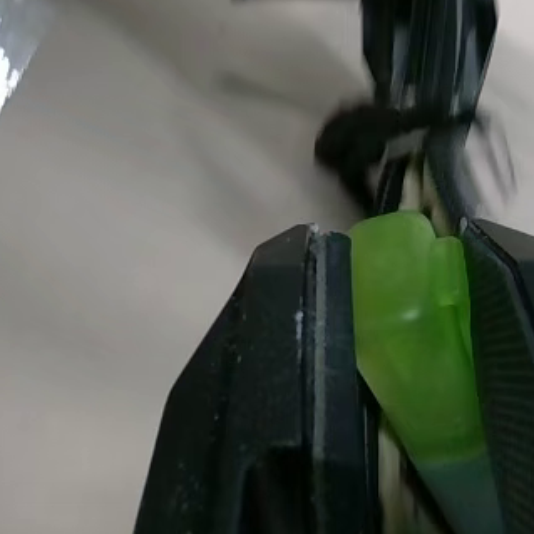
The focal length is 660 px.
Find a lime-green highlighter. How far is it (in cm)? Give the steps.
Location: (414, 352)
Edge pixels: (397, 213), (438, 507)
Span in pixels = sqrt((438 - 397)^2 + (507 - 213)^2) = 297 px
Actual span ≈ 4.0 cm
Distance = focal length * actual span / span in pixels = 660 * 4.0 / 297 = 8.9 cm
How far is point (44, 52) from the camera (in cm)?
23.3
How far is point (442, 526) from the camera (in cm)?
8.6
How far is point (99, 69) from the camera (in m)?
0.239
